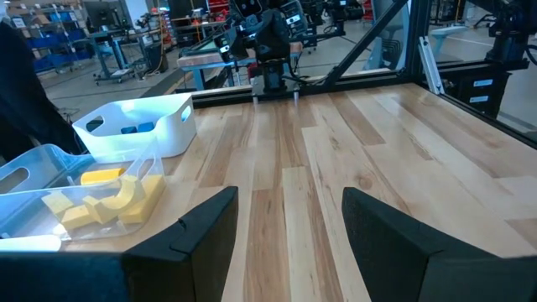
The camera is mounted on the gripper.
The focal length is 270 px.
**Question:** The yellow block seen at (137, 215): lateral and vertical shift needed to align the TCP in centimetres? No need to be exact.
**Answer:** Left 18 cm, down 14 cm

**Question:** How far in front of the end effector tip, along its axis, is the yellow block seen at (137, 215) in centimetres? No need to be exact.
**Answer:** 20 cm

